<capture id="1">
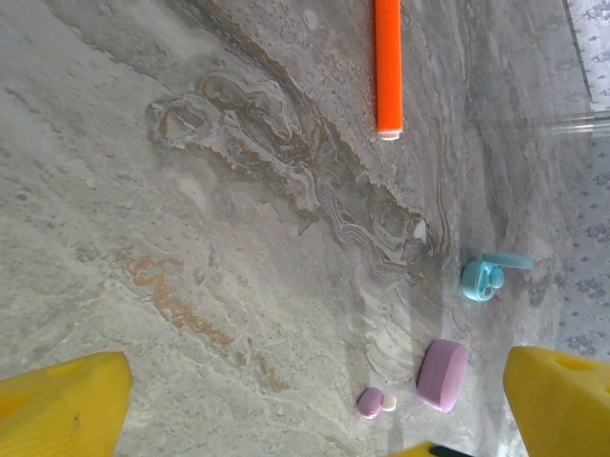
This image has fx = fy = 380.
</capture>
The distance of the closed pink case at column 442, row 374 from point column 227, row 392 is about 202 mm.
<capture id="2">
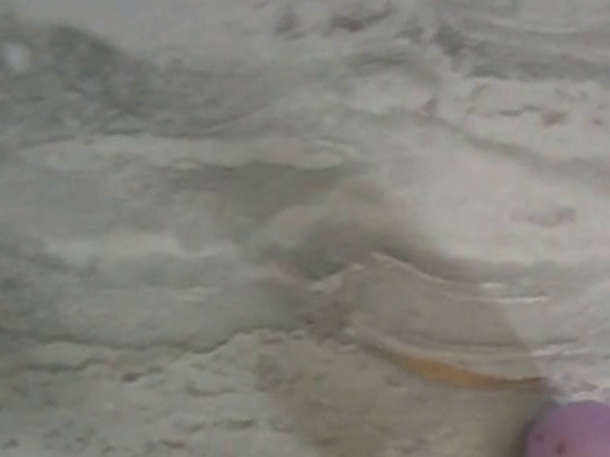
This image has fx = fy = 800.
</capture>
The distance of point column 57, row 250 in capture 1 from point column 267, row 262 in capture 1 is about 94 mm.
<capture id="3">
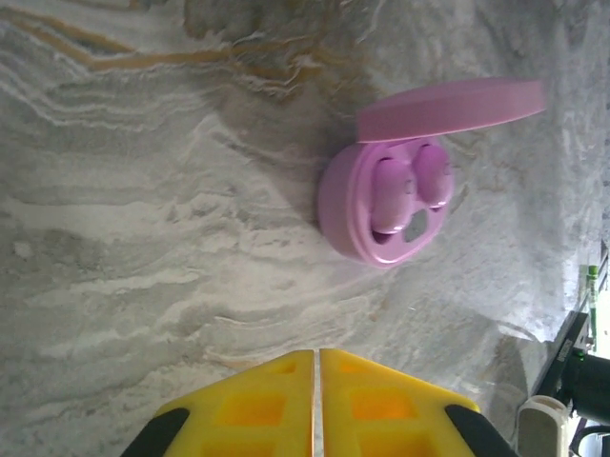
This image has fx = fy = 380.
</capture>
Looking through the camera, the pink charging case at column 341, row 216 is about 104 mm away.
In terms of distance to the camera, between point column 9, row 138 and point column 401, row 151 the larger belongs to point column 401, row 151.
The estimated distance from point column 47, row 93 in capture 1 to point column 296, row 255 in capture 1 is 132 mm.
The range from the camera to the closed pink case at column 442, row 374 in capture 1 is 311 mm.
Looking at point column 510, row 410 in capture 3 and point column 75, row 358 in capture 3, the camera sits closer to point column 75, row 358 in capture 3.
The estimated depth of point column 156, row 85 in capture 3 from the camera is 79 mm.
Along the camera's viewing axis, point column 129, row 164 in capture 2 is 89 mm out.
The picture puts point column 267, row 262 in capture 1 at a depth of 196 mm.
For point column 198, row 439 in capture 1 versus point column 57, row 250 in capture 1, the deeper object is point column 198, row 439 in capture 1.
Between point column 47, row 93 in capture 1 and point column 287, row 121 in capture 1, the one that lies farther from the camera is point column 287, row 121 in capture 1.
